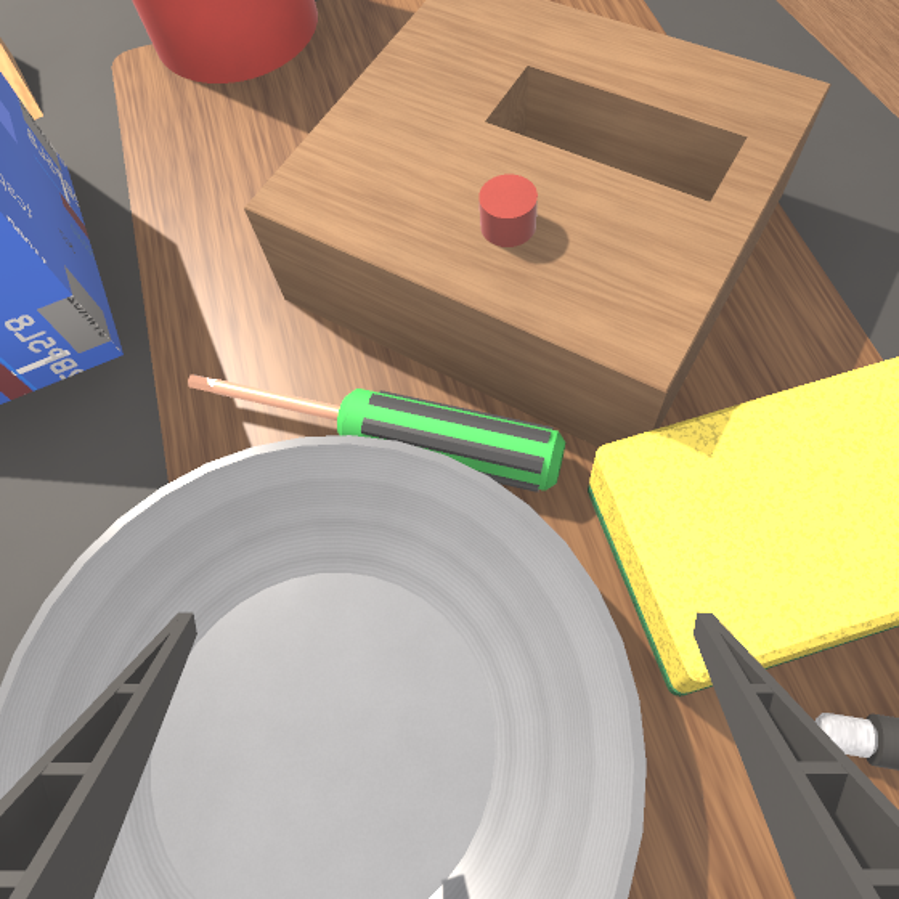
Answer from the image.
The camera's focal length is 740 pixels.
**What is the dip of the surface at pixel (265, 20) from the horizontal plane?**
90 degrees.

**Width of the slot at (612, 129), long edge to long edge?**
0.03 m.

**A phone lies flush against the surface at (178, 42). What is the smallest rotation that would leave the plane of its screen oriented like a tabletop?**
90 degrees.

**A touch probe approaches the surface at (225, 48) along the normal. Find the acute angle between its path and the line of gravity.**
90 degrees.

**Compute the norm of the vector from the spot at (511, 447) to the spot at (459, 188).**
0.09 m.

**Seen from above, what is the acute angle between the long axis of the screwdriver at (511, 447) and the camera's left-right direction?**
16 degrees.

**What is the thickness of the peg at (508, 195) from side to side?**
0.02 m.

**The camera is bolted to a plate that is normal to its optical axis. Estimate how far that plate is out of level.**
26 degrees.

